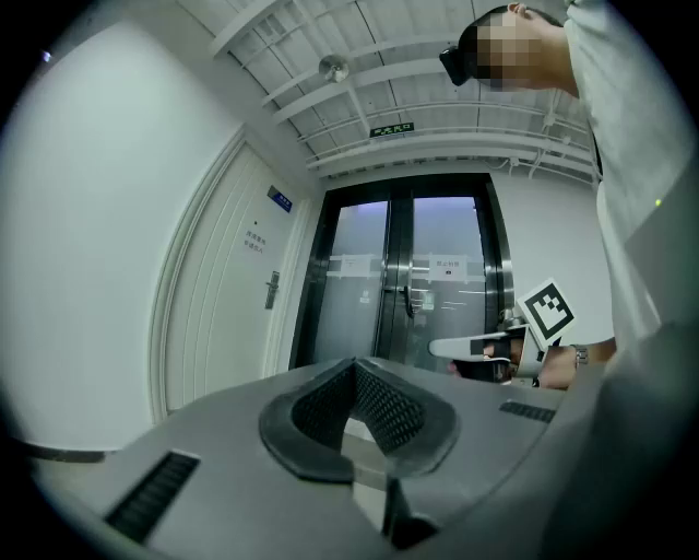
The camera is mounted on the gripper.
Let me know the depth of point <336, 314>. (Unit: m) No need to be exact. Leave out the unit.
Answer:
1.61
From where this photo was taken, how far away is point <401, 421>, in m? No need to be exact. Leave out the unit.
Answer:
0.06
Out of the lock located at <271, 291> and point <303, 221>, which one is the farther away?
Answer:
point <303, 221>
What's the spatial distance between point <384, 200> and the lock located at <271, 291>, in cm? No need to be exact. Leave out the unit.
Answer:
151
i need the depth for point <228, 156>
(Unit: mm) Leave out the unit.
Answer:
835
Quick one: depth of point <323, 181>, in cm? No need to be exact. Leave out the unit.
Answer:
191
